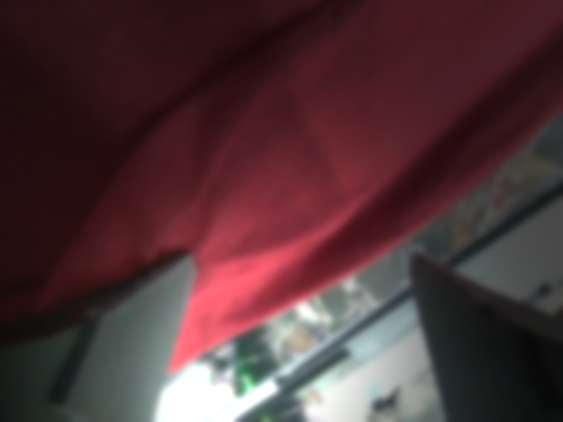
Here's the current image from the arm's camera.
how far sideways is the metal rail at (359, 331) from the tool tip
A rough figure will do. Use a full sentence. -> The arm's lateral step to align the jaws with the metal rail at (359, 331) is 2 in right.
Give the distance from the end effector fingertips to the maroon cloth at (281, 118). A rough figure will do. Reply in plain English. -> Distance from the fingertips to the maroon cloth at (281, 118): 2 in.
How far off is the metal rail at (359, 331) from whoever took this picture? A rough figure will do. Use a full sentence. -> Measured from the camera, the metal rail at (359, 331) is 14 in away.
